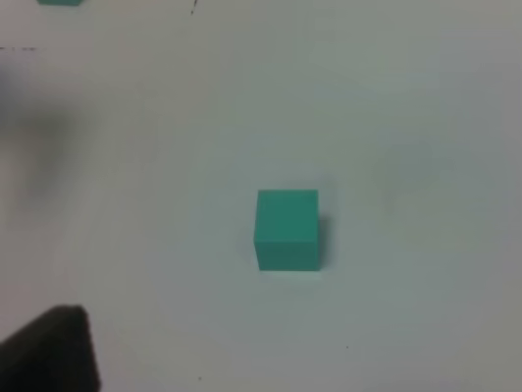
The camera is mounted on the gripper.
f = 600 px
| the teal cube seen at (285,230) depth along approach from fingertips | 24 centimetres |
